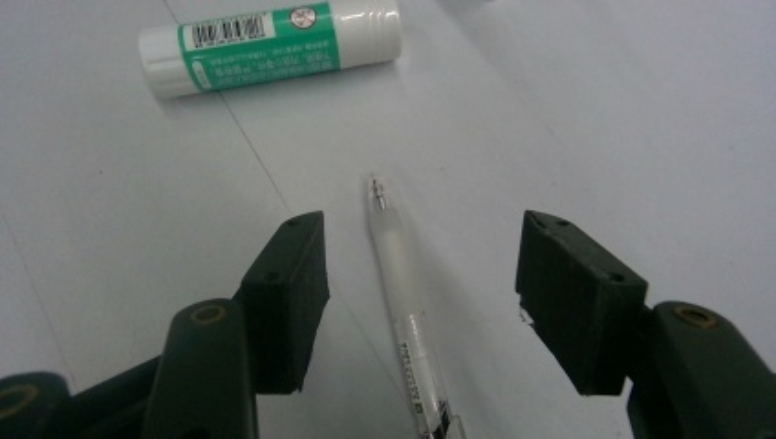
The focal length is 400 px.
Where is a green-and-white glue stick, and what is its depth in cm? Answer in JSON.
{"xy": [269, 46], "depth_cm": 14.7}
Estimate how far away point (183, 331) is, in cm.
6.4
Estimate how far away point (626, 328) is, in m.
0.071
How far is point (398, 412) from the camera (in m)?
0.139
